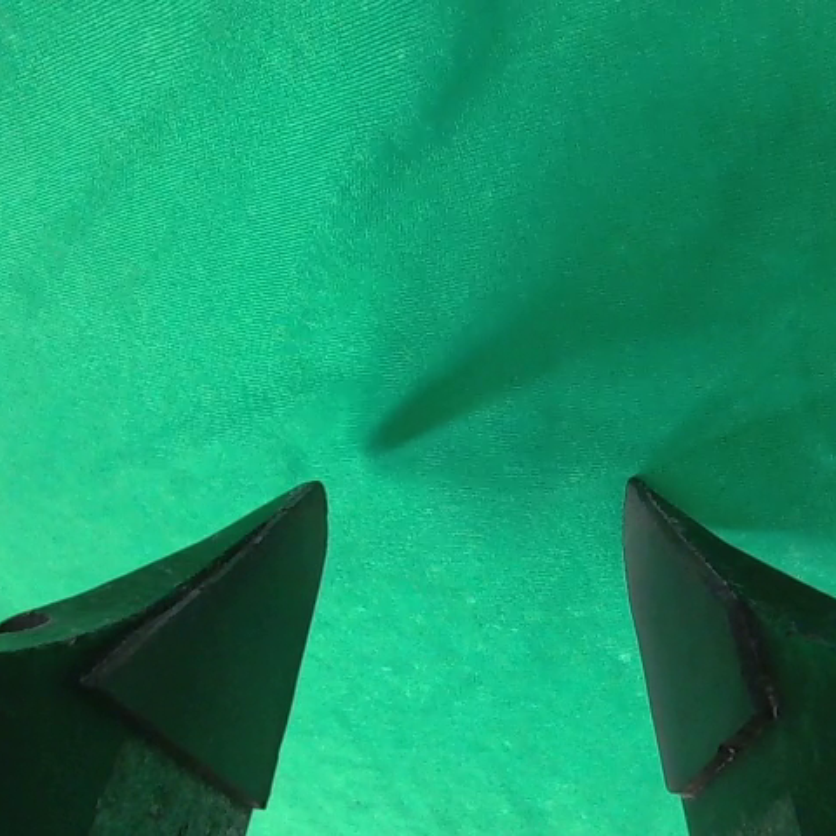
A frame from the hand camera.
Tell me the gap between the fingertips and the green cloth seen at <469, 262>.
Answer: 0.051 m
